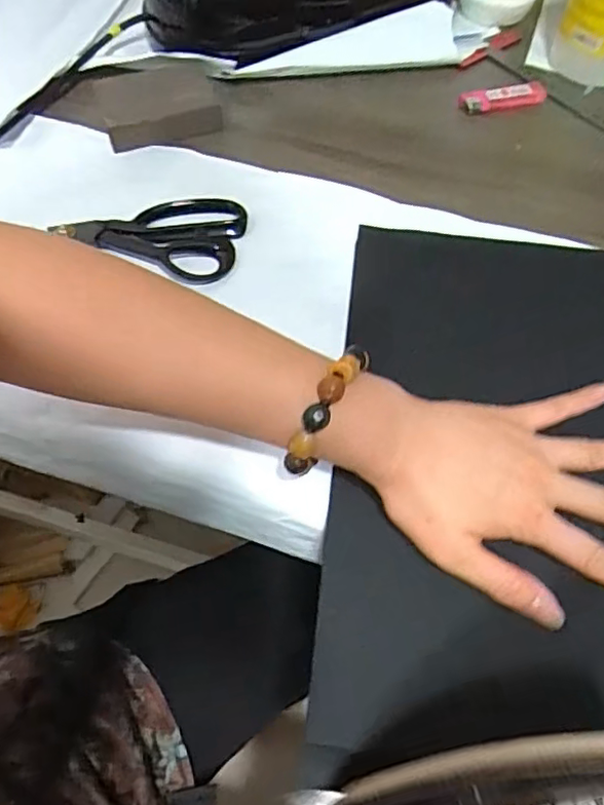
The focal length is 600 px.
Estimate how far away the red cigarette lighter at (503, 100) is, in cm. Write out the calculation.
Edges: (458, 105), (546, 92)
Real size ≈ 8.0 cm
Size in pixels = sqrt((546 - 458)^2 + (105 - 92)^2) = 89 px
Depth = focal length * real size / size in pixels = 600 * 8.0 / 89 = 53.9 cm
